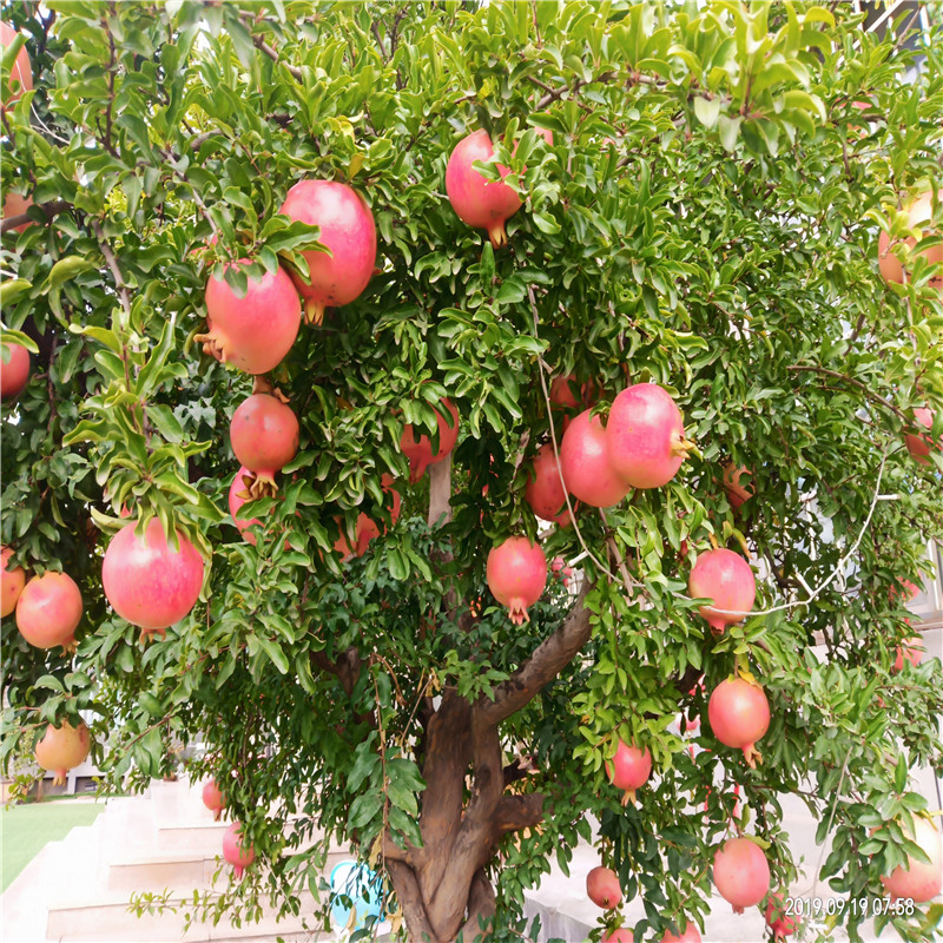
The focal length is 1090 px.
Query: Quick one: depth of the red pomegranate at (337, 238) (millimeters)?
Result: It's roughly 807 millimeters from the lens.
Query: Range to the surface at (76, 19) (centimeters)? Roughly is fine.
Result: The camera is 73 centimeters from the surface at (76, 19).
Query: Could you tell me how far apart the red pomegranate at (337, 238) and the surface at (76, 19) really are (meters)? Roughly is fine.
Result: That's roughly 0.23 meters.
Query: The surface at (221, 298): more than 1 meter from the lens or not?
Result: no
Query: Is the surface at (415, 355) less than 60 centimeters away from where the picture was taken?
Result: no
